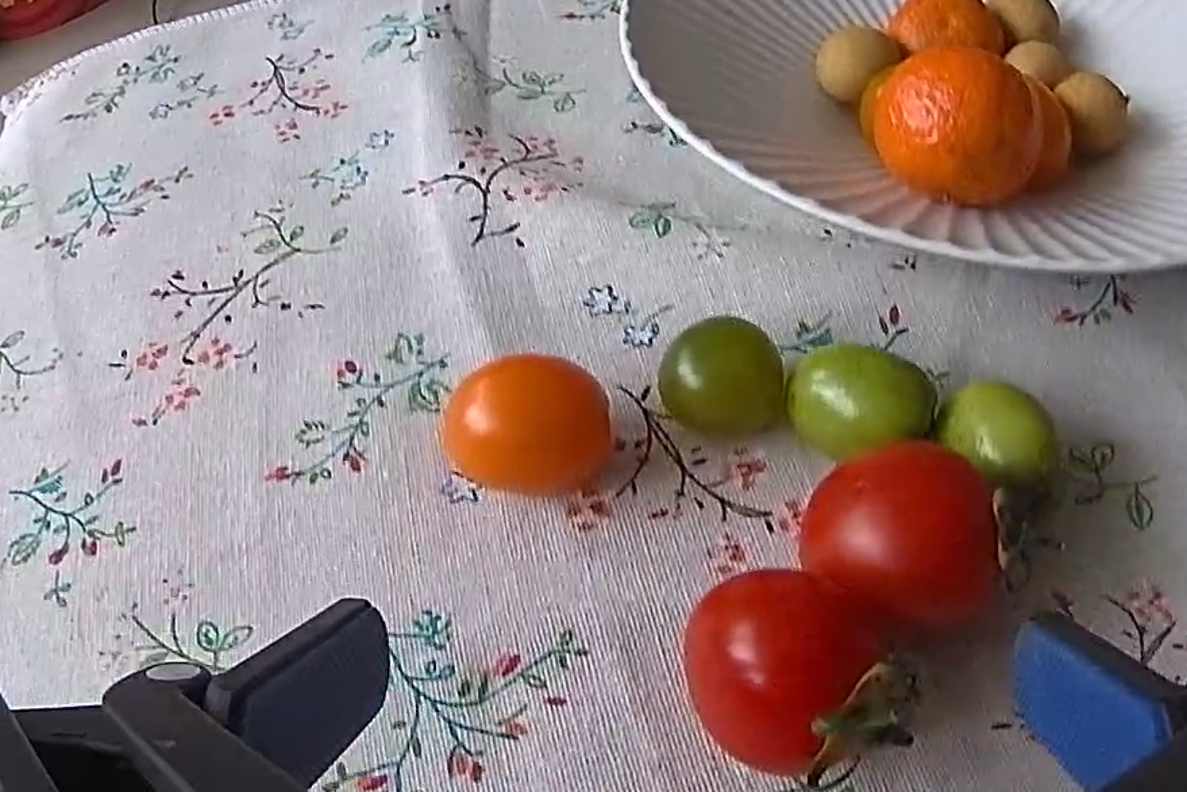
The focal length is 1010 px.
Input: An instruction says 'move ___ from the orange tomato seen at <525, 426> to reach the red tomato seen at <901, 523>' in the camera's view. Which word would make it wrong, right or left?
Output: Left
Input: If the image were spun half a turn in its own plane, would the orange tomato seen at <525, 426> lie to the left or right of the tan round fruit seen at <855, 54>?
Output: Right
